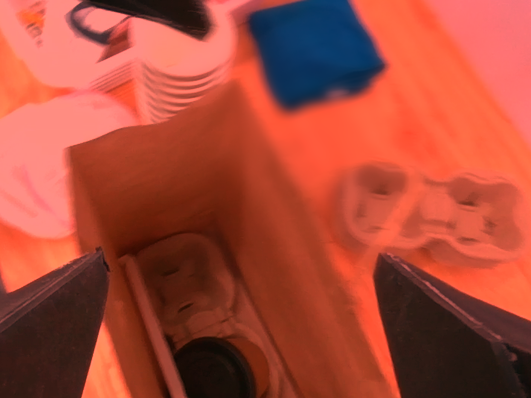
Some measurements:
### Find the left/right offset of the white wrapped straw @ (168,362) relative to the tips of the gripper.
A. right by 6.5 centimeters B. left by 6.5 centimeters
B

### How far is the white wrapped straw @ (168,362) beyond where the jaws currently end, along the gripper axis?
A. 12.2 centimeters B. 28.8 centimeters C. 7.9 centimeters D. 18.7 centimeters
C

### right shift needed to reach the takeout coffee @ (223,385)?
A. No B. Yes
A

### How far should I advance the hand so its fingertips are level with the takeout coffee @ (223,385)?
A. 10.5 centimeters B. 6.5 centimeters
B

